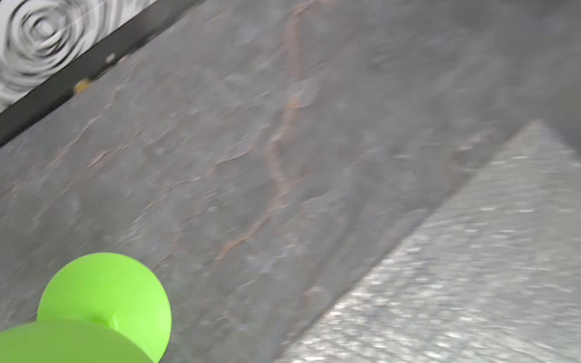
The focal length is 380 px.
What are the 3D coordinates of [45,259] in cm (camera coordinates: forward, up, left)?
(25.1, -5.4, 18.4)

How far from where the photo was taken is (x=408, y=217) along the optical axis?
32.5 cm

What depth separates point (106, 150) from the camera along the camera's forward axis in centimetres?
28.5

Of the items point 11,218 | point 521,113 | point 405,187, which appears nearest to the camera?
point 11,218

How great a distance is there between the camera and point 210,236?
286 millimetres

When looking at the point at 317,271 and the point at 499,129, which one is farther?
the point at 499,129

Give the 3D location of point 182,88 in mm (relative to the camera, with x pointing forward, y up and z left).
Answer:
(313, 71, 89)

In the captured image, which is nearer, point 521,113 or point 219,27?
point 219,27

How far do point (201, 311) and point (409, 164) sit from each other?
194mm

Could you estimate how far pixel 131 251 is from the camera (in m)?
0.269

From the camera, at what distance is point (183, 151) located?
0.981 ft

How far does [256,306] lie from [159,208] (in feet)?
0.333

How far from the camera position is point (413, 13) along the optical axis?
37.5 cm

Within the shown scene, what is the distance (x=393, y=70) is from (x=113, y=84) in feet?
0.751

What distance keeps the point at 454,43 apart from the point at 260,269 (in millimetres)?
237

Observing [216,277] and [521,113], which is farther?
[521,113]

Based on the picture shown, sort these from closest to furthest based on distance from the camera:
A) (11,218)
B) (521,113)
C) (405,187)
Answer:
(11,218)
(405,187)
(521,113)

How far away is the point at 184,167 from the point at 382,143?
0.157 m

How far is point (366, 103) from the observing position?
1.127 ft

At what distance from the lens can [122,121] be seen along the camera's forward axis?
0.294 metres

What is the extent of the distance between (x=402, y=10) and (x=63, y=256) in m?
0.335

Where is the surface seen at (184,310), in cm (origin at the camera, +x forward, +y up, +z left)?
(26.7, -9.0, 7.8)

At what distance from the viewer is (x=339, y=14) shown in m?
0.361
